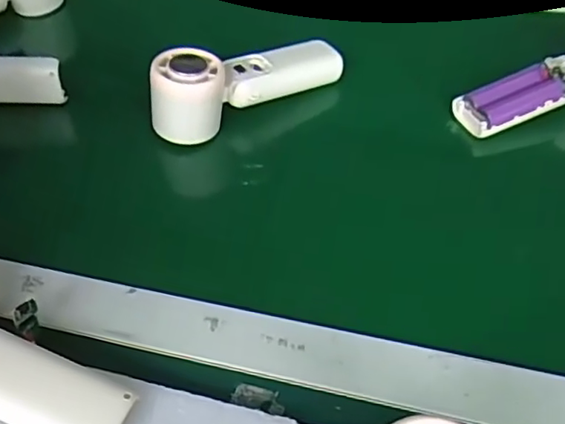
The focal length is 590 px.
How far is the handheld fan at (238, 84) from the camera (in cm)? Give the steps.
Edge pixels: (149, 85), (342, 74)
Actual size ≈ 15.6 cm
Apparent size = √((342 - 149)² + (85 - 74)²) = 193 px
Depth = focal length · actual size / apparent size = 590 · 15.6 / 193 = 47.7 cm
